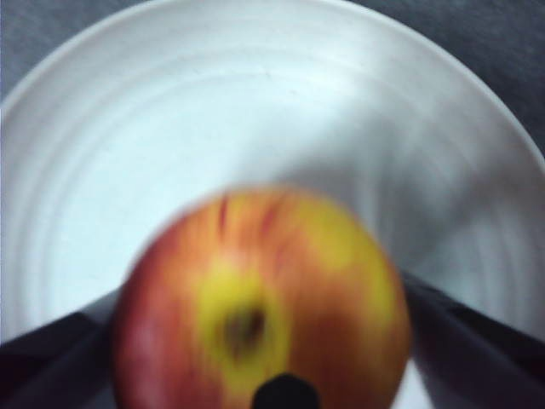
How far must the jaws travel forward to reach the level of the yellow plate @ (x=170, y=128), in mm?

19 mm.

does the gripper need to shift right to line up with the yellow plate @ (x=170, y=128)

No.

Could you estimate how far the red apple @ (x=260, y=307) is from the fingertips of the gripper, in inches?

2.2 in.

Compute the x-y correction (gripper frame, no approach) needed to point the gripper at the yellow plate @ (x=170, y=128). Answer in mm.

Left 38 mm / up 48 mm.

